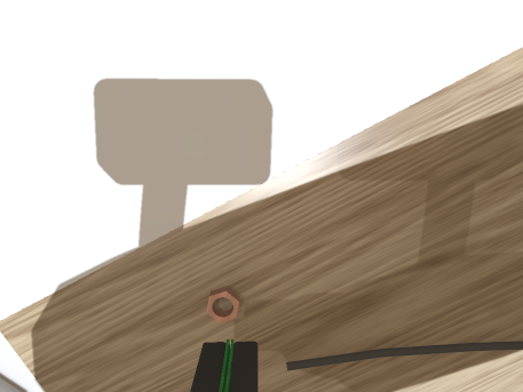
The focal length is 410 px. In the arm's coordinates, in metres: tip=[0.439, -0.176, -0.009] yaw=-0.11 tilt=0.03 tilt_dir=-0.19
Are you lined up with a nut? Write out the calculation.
Nut: pixel (219, 313)
Going straight down, the gripper lands at: (233, 313)
Offset right in the picture ≈ -0.007 m
Offset up in the picture ≈ -0.002 m
Picture right, in the arm's axes = (cos(yaw), sin(yaw)) = (cos(-0.11), sin(-0.11)) = (0.994, -0.110)
Picture up, in the arm's axes = (-sin(yaw), cos(yaw)) = (0.110, 0.994)
Move = offset right × picture right + offset up × picture up = -0.007 × (0.994, -0.110) + (-0.002) × (0.110, 0.994) = (-0.007, -0.001) m
Goal = tip + move = (0.439, -0.176) + (-0.007, -0.001) = (0.432, -0.177) m
Length of the move = √((-0.007)² + (-0.001)²) = 0.007 m
Lined up (within 0.02 m)? 0.007 < 0.02, so yes
